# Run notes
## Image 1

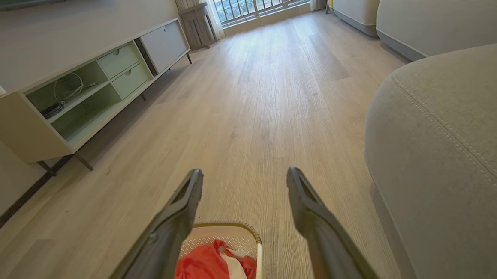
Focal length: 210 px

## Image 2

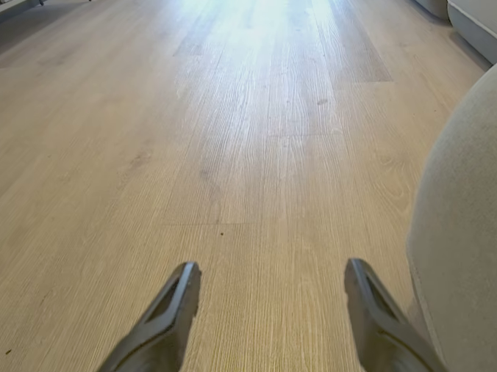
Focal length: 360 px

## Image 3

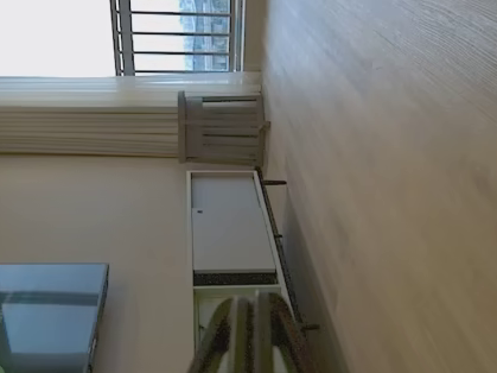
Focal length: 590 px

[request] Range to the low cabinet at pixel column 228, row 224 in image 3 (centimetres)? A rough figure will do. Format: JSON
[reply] {"answer_cm": 247}
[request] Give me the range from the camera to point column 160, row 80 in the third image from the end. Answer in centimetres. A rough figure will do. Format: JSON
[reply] {"answer_cm": 246}
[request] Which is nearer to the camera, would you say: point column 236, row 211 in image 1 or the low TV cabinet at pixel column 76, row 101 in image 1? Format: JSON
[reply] {"answer": "point column 236, row 211 in image 1"}
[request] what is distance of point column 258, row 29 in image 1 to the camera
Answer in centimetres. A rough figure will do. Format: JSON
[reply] {"answer_cm": 326}
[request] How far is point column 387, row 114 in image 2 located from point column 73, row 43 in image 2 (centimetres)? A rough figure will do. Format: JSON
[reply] {"answer_cm": 142}
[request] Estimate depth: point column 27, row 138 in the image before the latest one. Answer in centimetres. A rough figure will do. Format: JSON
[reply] {"answer_cm": 100}
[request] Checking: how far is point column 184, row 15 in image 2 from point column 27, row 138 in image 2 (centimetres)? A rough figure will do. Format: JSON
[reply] {"answer_cm": 120}
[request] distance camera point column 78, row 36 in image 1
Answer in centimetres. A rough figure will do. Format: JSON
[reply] {"answer_cm": 157}
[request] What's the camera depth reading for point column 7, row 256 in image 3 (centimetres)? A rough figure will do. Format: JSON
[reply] {"answer_cm": 294}
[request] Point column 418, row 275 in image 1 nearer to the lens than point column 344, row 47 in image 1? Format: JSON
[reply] {"answer": true}
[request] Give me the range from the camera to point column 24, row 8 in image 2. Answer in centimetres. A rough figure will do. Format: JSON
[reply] {"answer_cm": 231}
